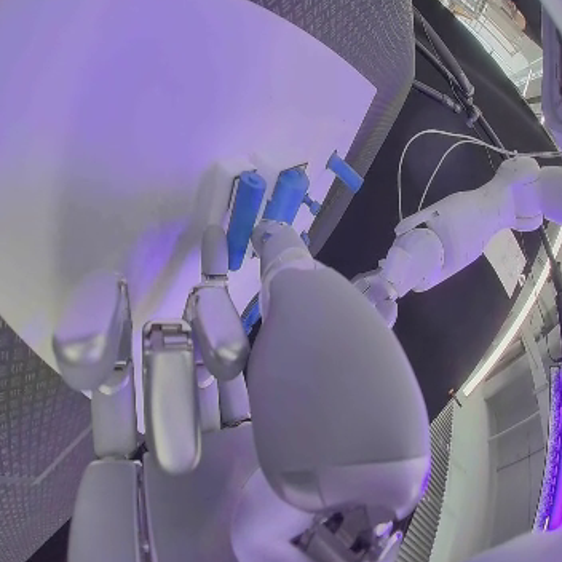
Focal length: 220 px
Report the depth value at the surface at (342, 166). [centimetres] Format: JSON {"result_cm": 22.4}
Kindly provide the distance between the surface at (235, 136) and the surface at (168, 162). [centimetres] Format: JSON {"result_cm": 3.9}
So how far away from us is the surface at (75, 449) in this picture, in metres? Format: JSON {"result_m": 0.119}
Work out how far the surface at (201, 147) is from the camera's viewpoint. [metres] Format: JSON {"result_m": 0.087}
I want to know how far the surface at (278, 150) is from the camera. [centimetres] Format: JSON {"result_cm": 14.2}
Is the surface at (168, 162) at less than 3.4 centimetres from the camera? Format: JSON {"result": false}
